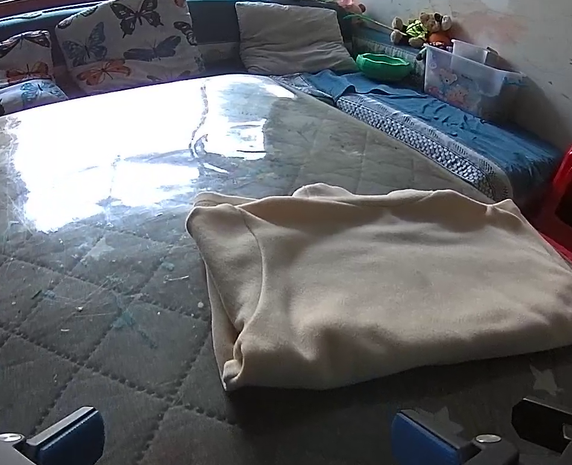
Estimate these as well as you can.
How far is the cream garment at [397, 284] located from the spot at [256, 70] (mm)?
2010 millimeters
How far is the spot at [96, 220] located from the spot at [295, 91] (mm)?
420 millimeters
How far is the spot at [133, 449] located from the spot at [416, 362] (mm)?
142 millimeters
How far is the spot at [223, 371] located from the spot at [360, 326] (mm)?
70 millimeters
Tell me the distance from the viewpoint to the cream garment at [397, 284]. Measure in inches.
Somewhere near 10.1 inches.
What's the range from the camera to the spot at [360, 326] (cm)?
21.4 centimeters or so.
